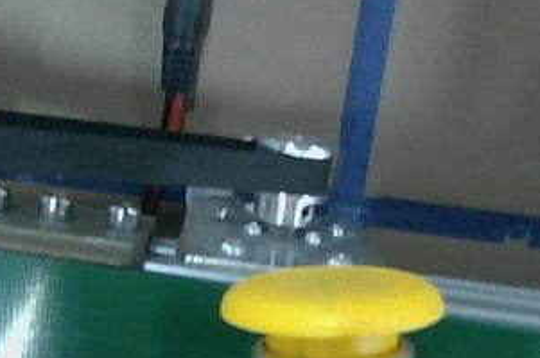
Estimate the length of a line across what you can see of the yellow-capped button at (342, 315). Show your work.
Physical size ≈ 4.1 cm
Endpoints: (221, 315), (442, 315)
Apparent size = 442 - 221 = 221 px
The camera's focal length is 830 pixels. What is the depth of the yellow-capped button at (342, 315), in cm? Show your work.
Depth = focal length × physical size / apparent size = 830 × 4.1 / 221 = 15.4 cm
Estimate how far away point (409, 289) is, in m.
0.156
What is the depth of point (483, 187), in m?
0.250
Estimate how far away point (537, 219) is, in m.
0.253
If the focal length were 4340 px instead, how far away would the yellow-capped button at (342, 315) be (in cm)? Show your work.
Depth = focal length × physical size / apparent size = 4340 × 4.1 / 221 = 80.5 cm
